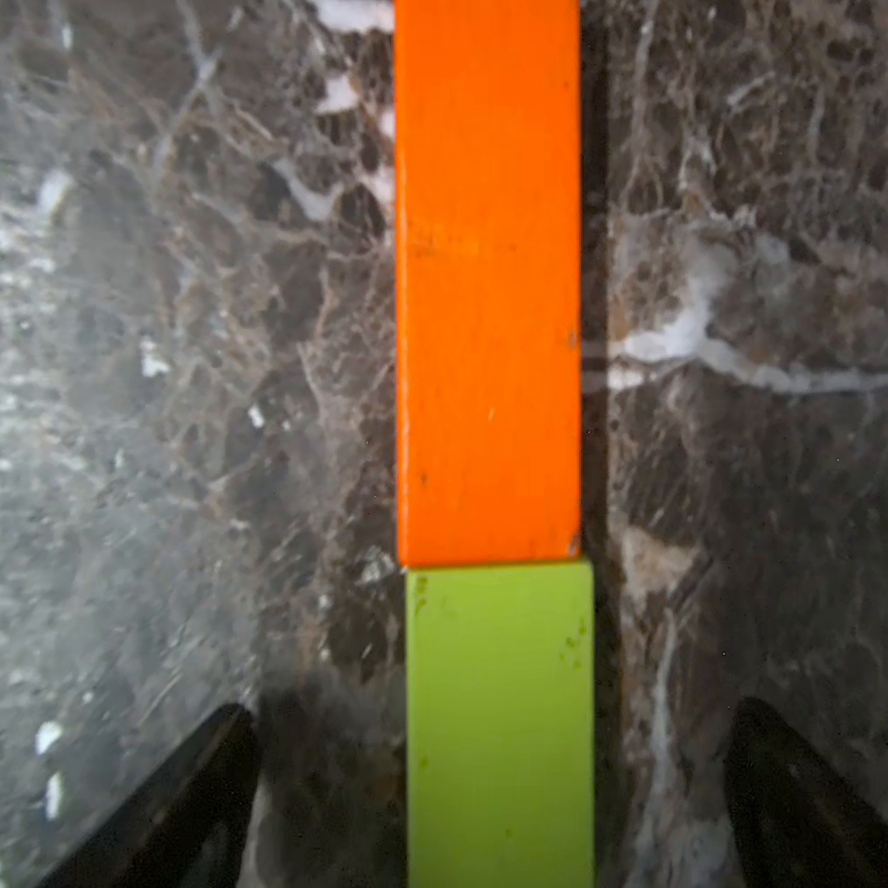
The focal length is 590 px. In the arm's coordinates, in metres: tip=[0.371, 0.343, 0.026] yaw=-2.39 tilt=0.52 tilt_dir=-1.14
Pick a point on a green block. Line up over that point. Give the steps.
Green block: pixel (498, 724)
Spot straight below the gripper: (484, 727)
Error right in the image ≈ 0.001 m
Error up in the image ≈ 0.003 m
Image right, in the arm's axes = (cos(yaw), sin(yaw)) = (cos(-2.39), sin(-2.39)) = (-0.731, -0.683)
Image up, in the arm's axes = (-sin(yaw), cos(yaw)) = (0.683, -0.731)
Move = error right × image right + error up × image up = 0.001 × (-0.731, -0.683) + 0.003 × (0.683, -0.731) = (0.001, -0.003) m
New position = tip + move = (0.371, 0.343) + (0.001, -0.003) = (0.372, 0.340) m
Length of the move = √(0.001² + (-0.003)²) = 0.003 m
Lined up already (within 0.02 m)? 0.003 < 0.02, so yes
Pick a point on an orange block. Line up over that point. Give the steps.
Orange block: pixel (483, 252)
Spot straight below the gripper: (484, 727)
Error right in the image ≈ -0.002 m
Error up in the image ≈ 0.070 m
Image right, in the arm's axes = (cos(yaw), sin(yaw)) = (cos(-2.39), sin(-2.39)) = (-0.731, -0.683)
Image up, in the arm's axes = (-sin(yaw), cos(yaw)) = (0.683, -0.731)
Move = error right × image right + error up × image up = -0.002 × (-0.731, -0.683) + 0.070 × (0.683, -0.731) = (0.049, -0.050) m
New position = tip + move = (0.371, 0.343) + (0.049, -0.050) = (0.420, 0.293) m
Length of the move = √(0.049² + (-0.050)²) = 0.070 m
Lined up already (within 0.02 m)? 0.070 ≥ 0.02, so no
